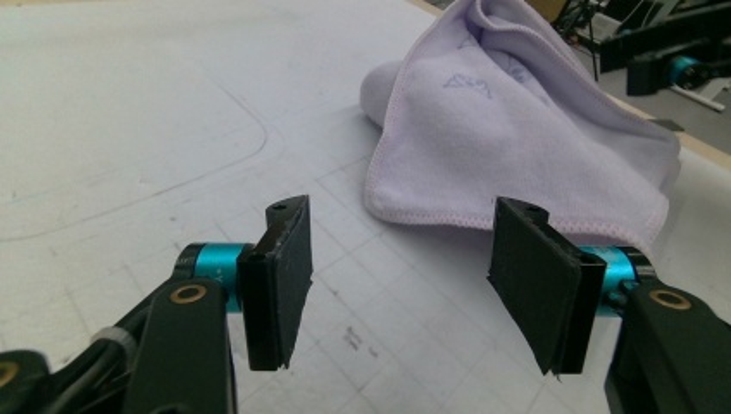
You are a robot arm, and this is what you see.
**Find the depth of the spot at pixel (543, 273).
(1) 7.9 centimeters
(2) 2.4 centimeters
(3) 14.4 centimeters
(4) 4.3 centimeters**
(1)

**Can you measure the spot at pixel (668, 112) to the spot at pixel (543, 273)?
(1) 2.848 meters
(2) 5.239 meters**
(1)

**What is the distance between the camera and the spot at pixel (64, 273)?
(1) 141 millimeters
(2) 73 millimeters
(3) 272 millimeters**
(1)

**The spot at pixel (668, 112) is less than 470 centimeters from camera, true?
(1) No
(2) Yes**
(2)

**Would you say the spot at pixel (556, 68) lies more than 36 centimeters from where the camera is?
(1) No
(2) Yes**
(1)

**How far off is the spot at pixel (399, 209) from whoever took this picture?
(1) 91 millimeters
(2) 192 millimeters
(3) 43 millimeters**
(2)

